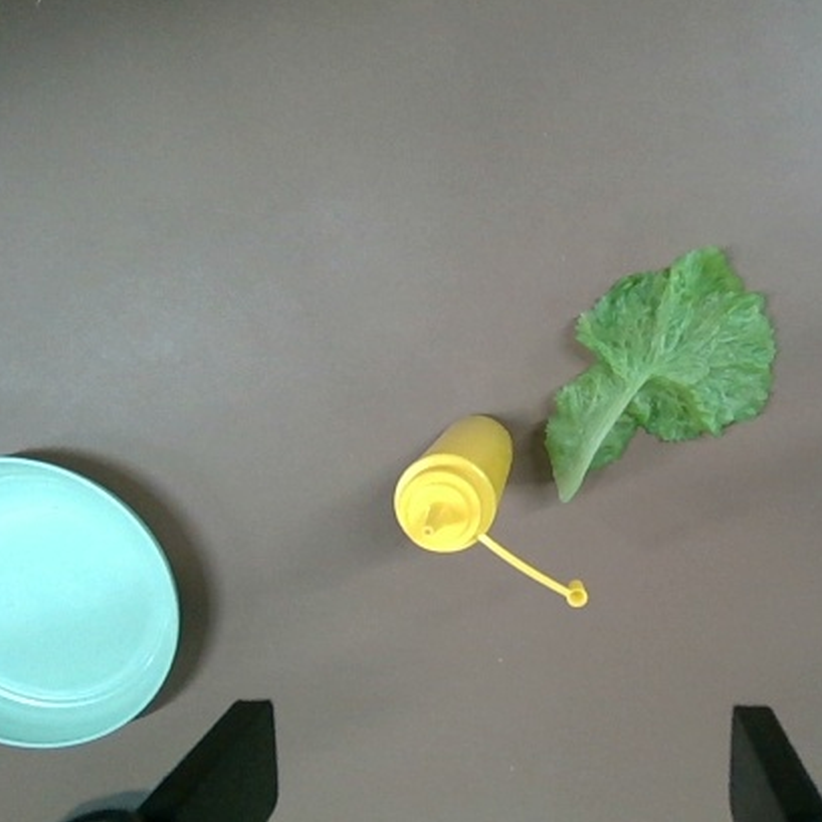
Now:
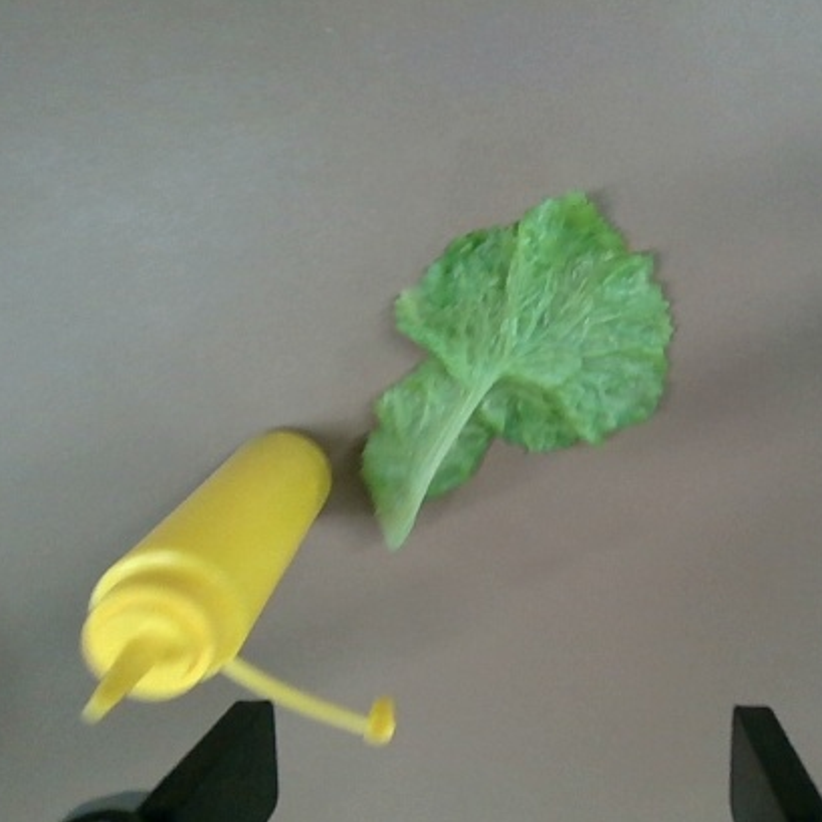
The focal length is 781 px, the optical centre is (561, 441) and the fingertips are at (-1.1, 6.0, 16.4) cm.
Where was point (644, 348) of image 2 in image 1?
[754, 363]
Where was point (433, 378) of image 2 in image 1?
[600, 377]
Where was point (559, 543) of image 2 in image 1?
[681, 517]
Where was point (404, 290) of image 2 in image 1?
[582, 313]
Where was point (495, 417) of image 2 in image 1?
[643, 409]
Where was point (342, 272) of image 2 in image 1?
[537, 300]
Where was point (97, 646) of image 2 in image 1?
[412, 506]
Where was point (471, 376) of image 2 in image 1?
[629, 375]
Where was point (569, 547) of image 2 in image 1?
[689, 521]
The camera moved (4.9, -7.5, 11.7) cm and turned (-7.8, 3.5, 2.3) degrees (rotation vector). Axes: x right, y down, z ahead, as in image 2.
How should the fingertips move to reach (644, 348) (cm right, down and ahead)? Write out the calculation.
Same point in image 1: (754, 363)
Lens distortion: small
With the camera's turn undone = (754, 363) rotated by (7.8, -3.5, -2.3) degrees = (703, 248)
Disparity in y = 248 - 348 = -100 px
Pixels from centre = 248 - 441 = -193 px
Depth = (focal length * move down - pixels from centre * move ahead) / disparity = (781 * (-7.5) - (-193) * 11.7) / (-100) = (-5857.5 - (-2258.1)) / (-100) = -3599.4 / (-100) = 36.0 cm
Right of the camera = (x - centre x) * depth / focal length = (644 - 561) * 36.0 / 781 = 3.8 cm
Down from the camera = (y - centre y) * depth / focal length = (348 - 441) * 36.0 / 781 = -4.3 cm
Offset = (right, down, depth) - fingertips = (3.8, -4.3, 36.0) - (-1.1, 6.0, 16.4) = (4.9, -10.3, 19.6) cm
Between the fingers? no
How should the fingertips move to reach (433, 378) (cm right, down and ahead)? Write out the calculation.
Same point in image 1: (600, 377)
Lens distortion: small
With the camera's turn undone = (600, 377) rotated by (7.8, -3.5, -2.3) degrees = (548, 268)
Disparity in x = 548 - 433 = 115 px
Pixels from centre = 548 - 561 = -13 px
Depth = (focal length * move right - pixels from centre * move ahead) / disparity = (781 * 4.9 - (-13) * 11.7) / 115 = (3826.9 - (-152.1)) / 115 = 3979 / 115 = 34.6 cm
Right of the camera = (x - centre x) * depth / focal length = (433 - 561) * 34.6 / 781 = -5.7 cm
Down from the camera = (y - centre y) * depth / focal length = (378 - 441) * 34.6 / 781 = -2.8 cm
Offset = (right, down, depth) - fingertips = (-5.7, -2.8, 34.6) - (-1.1, 6.0, 16.4) = (-4.6, -8.8, 18.2) cm
Between the fingers? no
